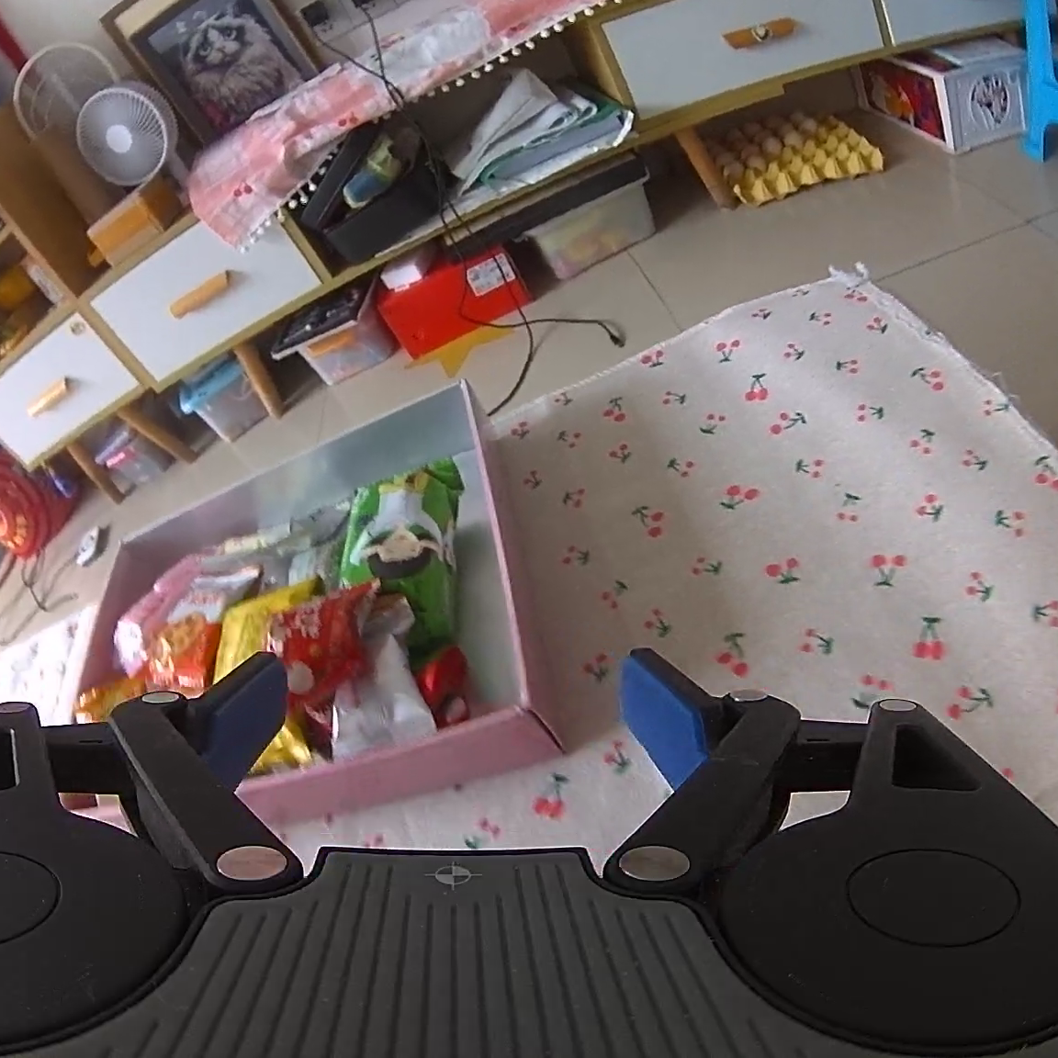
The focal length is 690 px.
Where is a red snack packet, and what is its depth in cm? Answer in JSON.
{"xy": [317, 636], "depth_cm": 24.0}
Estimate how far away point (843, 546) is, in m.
0.24
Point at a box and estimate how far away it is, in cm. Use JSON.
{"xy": [960, 94], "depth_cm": 76.2}
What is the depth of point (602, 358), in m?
0.91
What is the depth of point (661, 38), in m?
0.78
